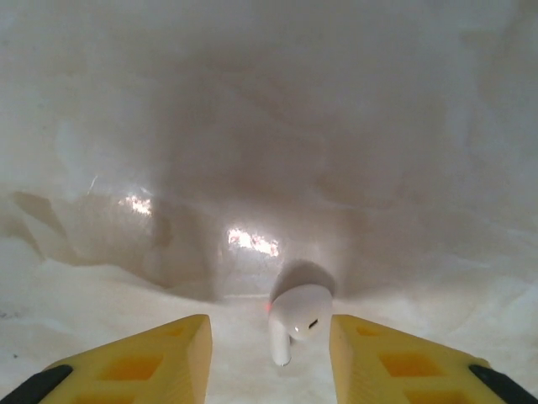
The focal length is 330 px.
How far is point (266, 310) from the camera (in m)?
0.10
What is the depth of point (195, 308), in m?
0.10
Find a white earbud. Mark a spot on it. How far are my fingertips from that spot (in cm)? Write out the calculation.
Where the fingertips would meet: at (271, 330), depth ≈ 9.3 cm
White earbud: at (301, 310), depth ≈ 9.5 cm
Forward = object depth − fingertip depth = 9.5 − 9.3 = 0.2 cm
Right of the fingertips ≈ 0.9 cm
Down from the fingertips ≈ -0.5 cm
Total distance = √(forward² + right² + down²) = √(0.2² + 0.9² + (-0.5)²) = 1.0 cm
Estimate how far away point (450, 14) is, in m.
0.07
